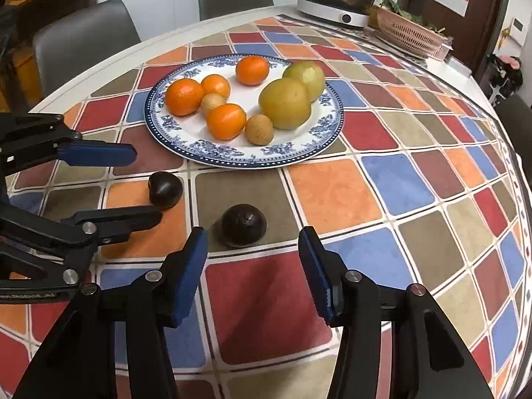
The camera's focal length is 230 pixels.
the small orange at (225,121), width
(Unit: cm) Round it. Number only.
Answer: 3
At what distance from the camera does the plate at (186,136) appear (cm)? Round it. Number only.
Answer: 20
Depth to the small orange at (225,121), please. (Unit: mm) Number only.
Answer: 190
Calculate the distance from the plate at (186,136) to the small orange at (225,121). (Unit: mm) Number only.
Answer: 38
